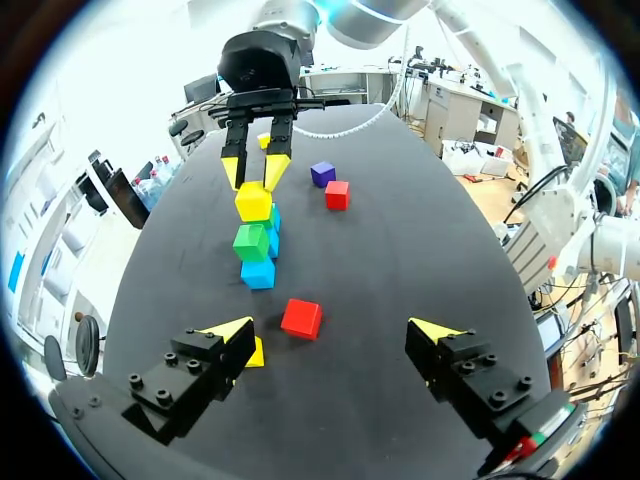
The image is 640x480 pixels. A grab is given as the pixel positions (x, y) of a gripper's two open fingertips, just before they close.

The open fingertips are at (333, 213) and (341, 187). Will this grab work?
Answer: Yes

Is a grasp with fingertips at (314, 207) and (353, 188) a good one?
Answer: Yes

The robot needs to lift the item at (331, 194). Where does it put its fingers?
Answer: [[321, 198], [355, 200]]

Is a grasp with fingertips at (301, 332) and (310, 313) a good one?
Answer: No

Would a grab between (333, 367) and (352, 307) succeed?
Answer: No

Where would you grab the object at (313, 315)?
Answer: [[280, 317], [330, 328]]

